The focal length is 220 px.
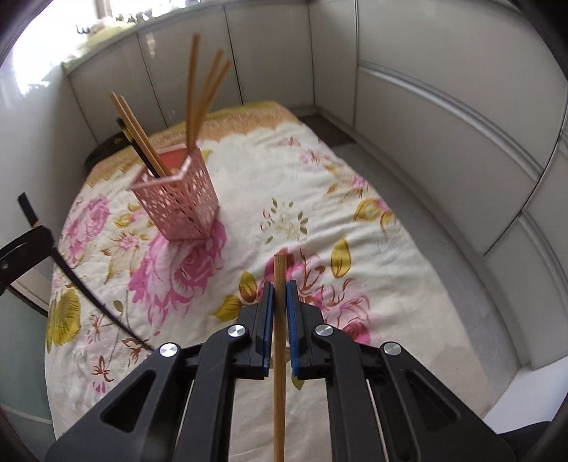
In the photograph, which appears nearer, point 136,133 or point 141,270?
point 136,133

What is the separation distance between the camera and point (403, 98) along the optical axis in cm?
52.3

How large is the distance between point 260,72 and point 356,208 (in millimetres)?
997

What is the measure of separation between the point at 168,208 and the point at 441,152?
2.256ft

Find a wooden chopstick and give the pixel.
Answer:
(279, 355)

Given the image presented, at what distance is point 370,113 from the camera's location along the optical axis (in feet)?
2.36

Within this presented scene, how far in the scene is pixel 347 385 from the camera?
0.156 ft

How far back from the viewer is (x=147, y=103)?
2.533 feet

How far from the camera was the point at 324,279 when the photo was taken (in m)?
0.23

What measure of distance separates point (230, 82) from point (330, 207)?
0.97 m

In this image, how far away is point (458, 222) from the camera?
1.655 feet

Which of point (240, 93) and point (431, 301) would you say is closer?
point (431, 301)

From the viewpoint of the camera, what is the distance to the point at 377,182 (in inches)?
30.35

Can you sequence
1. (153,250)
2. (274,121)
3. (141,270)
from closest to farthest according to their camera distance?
(141,270)
(153,250)
(274,121)

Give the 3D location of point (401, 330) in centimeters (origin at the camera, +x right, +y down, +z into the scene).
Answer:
(12.1, 9.5, 17.9)

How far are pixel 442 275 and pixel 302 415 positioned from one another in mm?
598

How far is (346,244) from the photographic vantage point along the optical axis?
250 mm

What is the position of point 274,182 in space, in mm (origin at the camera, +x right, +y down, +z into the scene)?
(-8, -82, 335)
